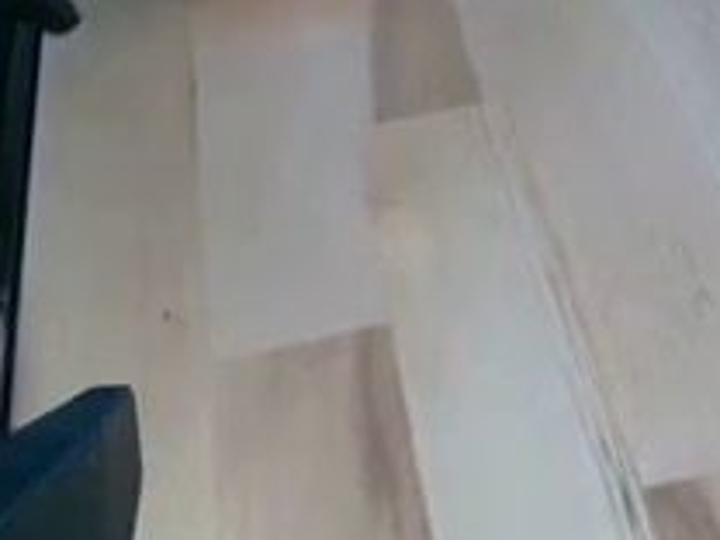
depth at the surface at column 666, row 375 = 24.8cm
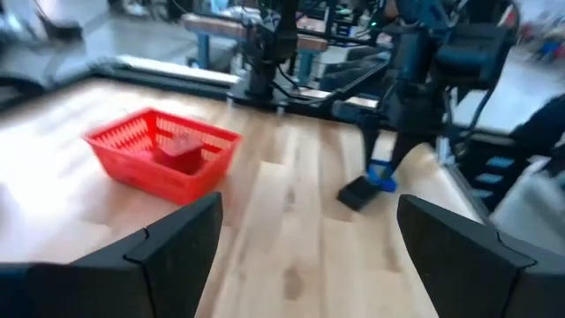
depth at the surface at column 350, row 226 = 34.9cm
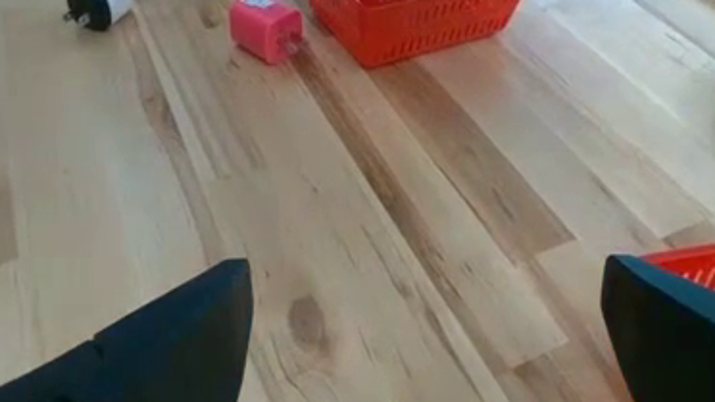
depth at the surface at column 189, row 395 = 8.0cm
